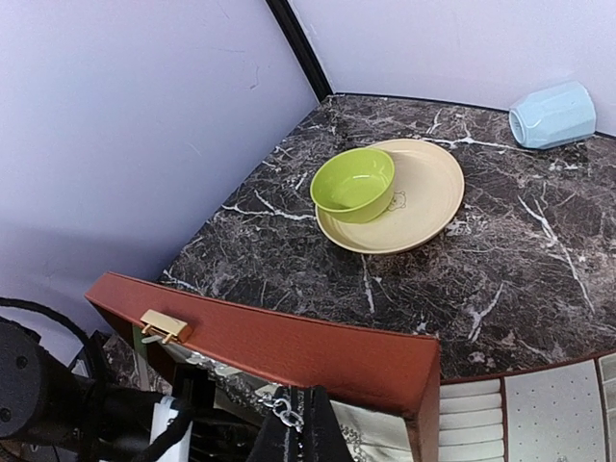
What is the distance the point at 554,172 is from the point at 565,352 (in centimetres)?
23.5

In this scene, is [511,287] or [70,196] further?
[70,196]

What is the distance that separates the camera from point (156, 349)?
0.744 ft

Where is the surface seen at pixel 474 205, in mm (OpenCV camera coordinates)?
(216, -32, 367)

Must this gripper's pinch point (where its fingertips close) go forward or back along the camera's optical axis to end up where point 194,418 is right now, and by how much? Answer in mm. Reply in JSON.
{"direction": "forward", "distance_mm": 26}

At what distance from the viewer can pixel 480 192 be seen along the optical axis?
373 mm

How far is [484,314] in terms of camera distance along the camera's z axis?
0.29 m

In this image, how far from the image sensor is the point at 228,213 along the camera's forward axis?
578mm

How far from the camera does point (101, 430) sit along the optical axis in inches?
5.85

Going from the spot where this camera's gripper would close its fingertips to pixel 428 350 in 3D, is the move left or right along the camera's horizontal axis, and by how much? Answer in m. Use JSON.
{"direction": "right", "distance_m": 0.040}

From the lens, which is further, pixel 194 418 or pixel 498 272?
pixel 498 272

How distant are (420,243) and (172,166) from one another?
44.6 centimetres

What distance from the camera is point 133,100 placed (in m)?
0.48

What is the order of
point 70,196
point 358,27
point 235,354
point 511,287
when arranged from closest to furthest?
point 235,354 → point 511,287 → point 70,196 → point 358,27

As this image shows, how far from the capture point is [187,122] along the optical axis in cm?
55.9

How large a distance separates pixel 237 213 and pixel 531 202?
0.45m

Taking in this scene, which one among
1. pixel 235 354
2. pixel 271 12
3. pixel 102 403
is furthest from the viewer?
pixel 271 12

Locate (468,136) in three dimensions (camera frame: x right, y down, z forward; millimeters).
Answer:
(255, -144, 439)

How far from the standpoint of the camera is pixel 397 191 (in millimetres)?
428

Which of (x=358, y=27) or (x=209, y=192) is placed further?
(x=209, y=192)

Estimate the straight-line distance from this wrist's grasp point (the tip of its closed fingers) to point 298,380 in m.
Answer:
0.009

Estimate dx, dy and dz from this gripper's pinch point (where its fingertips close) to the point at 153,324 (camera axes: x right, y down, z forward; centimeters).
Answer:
(-6.9, -0.8, 4.8)

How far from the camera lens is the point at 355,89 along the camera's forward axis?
67.1 cm

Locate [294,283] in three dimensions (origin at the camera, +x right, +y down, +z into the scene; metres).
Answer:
(-0.007, 0.066, 0.417)

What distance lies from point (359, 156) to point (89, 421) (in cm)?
41.9

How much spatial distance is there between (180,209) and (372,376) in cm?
57.4

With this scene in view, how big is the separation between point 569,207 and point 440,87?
0.33 m
